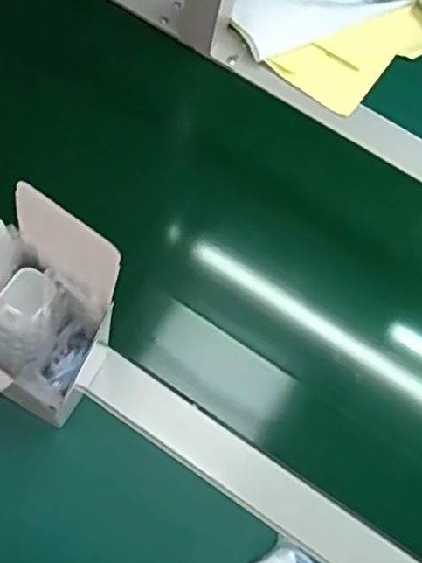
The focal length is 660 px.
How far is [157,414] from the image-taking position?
67.6 centimetres

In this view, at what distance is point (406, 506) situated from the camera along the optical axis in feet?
2.489

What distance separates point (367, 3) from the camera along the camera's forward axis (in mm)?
701

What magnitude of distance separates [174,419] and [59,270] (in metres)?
0.327

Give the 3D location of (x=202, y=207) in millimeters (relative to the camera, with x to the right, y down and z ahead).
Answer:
(-19, -147, 1276)

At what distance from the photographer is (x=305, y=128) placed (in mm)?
1224

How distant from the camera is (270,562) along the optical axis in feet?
1.713

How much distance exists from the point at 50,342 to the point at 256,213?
2.944 feet

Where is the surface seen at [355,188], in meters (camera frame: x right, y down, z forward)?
(0.266, -0.177, 1.236)

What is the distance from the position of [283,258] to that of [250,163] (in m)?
0.196

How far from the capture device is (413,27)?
2.251 ft

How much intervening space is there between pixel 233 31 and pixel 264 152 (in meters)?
0.593

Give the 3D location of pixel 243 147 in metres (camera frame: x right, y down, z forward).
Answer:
(0.060, -0.258, 1.242)

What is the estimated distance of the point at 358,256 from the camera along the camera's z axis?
1253mm

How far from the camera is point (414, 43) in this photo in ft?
2.255

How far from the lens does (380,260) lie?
4.061 ft

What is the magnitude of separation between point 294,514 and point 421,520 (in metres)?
0.181
